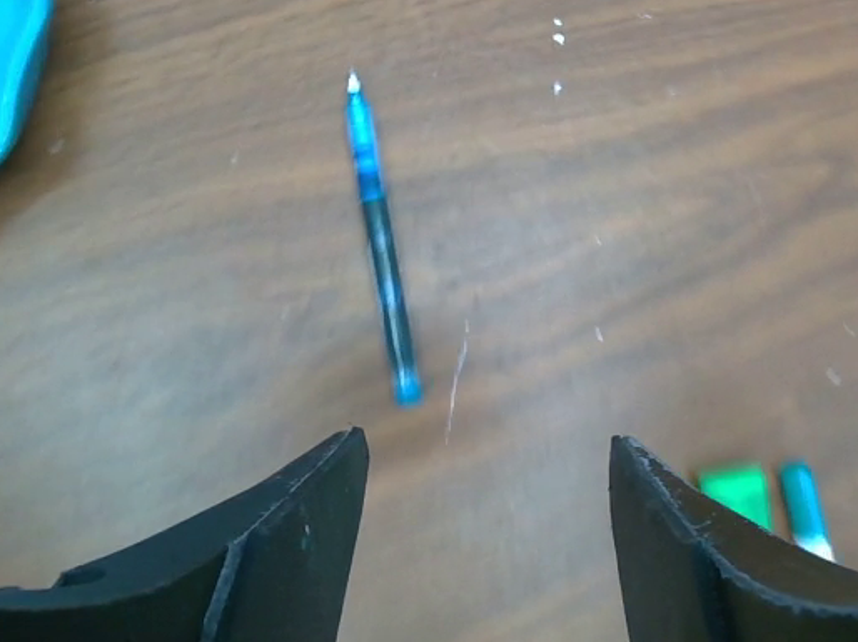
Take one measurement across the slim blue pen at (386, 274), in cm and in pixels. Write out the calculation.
True span ≈ 12.3 cm
Opposite edges: (351, 72), (410, 404)
Apparent span = √((410 - 351)² + (404 - 72)²) = 337 px
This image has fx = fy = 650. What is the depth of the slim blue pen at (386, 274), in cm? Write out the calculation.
Distance = focal length · true span / apparent span = 650 · 12.3 / 337 = 23.7 cm
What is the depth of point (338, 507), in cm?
12.3
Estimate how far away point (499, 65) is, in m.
0.250
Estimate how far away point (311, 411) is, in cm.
23.8
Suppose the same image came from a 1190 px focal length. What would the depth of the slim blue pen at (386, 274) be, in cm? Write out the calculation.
Distance = focal length · true span / apparent span = 1190 · 12.3 / 337 = 43.4 cm
